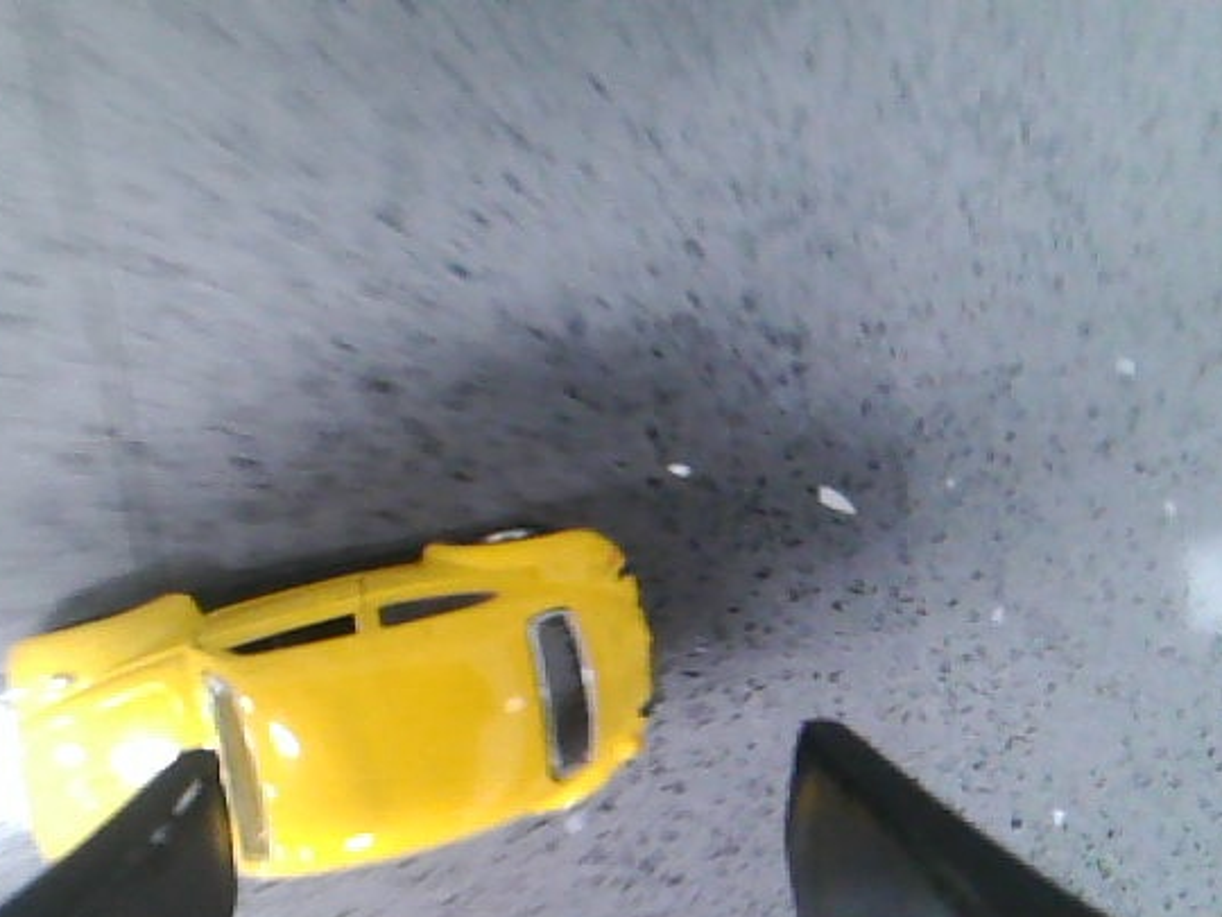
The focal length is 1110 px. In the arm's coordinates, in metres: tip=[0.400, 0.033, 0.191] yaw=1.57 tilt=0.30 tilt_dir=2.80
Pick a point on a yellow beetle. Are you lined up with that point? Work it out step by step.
Yellow beetle: pixel (390, 712)
Where the gripper would land: (495, 715)
Offset right in the image ~ -0.015 m
Offset up in the image ~ 0.002 m
Image right, in the arm's axes = (cos(yaw), sin(yaw)) = (cos(1.57), sin(1.57)) = (0.001, 1.000)
Image up, in the arm's axes = (-sin(yaw), cos(yaw)) = (-1.000, 0.001)
Move = offset right * image right + offset up * image up = -0.015 * (0.001, 1.000) + 0.002 * (-1.000, 0.001) = (-0.002, -0.015) m
Goal = tip + move = (0.400, 0.033) + (-0.002, -0.015) = (0.398, 0.018) m
Length of the move = sqrt((-0.002)**2 + (-0.015)**2) = 0.015 m
Lined up (within 0.02 m)? 0.015 < 0.02, so yes
